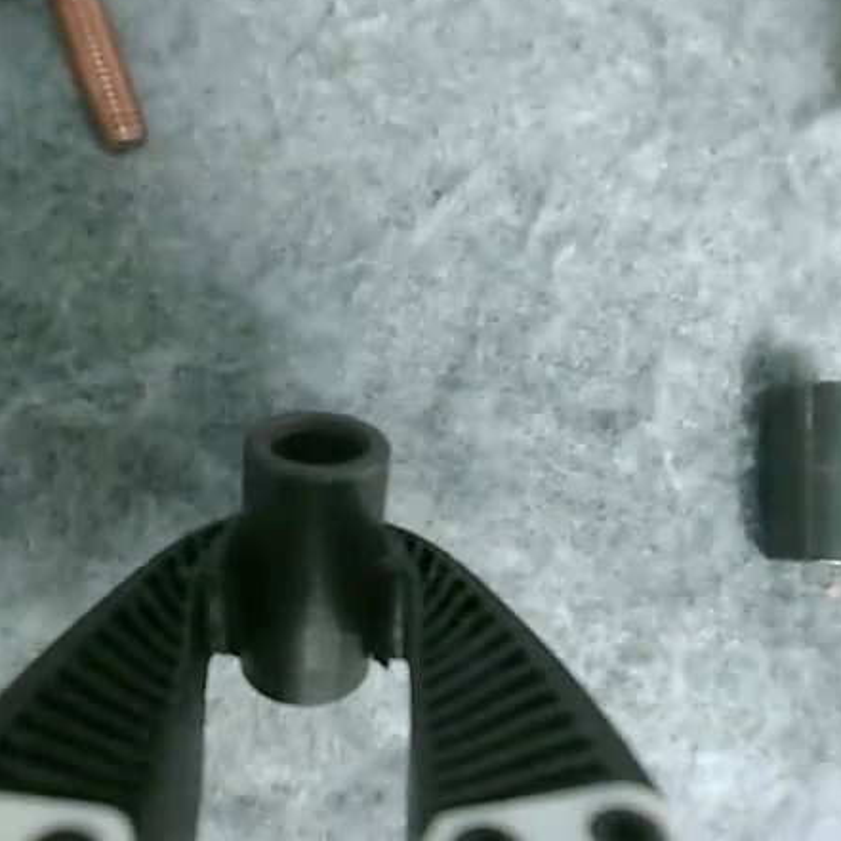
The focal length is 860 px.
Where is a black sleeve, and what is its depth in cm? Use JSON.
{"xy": [317, 500], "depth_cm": 10.1}
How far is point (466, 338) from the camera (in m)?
0.165
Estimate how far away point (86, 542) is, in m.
0.145
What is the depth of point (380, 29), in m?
0.174
